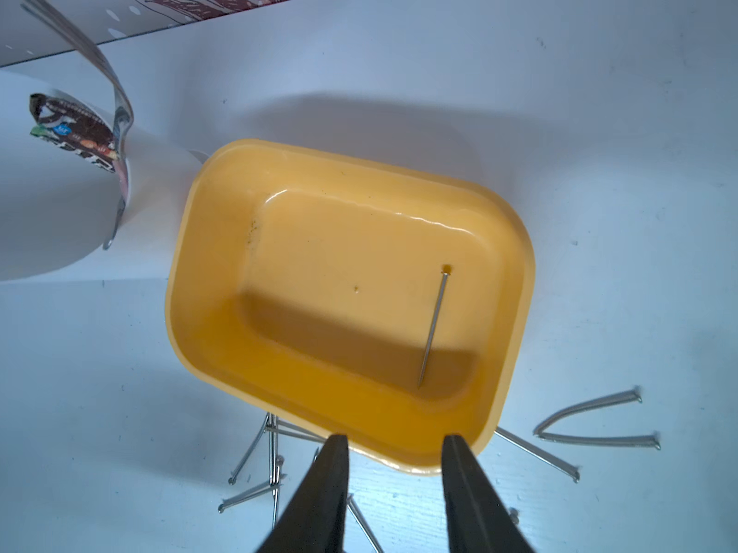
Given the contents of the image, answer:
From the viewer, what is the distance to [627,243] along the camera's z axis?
203 millimetres

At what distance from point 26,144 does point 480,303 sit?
33.0cm

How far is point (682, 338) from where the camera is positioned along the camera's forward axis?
7.53 inches

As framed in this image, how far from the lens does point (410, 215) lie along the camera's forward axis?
0.247 meters

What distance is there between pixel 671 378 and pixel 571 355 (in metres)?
0.061

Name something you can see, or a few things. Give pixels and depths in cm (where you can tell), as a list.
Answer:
- white cutlery cup [20,215]
- yellow storage box [178,286]: 23.5 cm

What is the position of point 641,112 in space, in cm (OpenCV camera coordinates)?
(19.2, -10.8, 20.2)

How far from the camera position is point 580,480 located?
0.209 metres

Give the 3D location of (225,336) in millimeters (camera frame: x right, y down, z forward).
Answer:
(-115, 45, 263)

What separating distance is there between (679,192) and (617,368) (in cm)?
11.9

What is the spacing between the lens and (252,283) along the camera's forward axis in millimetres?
290

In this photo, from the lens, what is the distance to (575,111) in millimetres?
216

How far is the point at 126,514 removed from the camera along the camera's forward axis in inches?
13.34

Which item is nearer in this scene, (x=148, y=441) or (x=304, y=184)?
(x=304, y=184)

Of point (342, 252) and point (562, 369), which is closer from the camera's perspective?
point (562, 369)

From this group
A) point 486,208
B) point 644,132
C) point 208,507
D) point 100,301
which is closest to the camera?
point 486,208

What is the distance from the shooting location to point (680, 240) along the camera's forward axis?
0.193m

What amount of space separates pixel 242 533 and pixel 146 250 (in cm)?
24.8
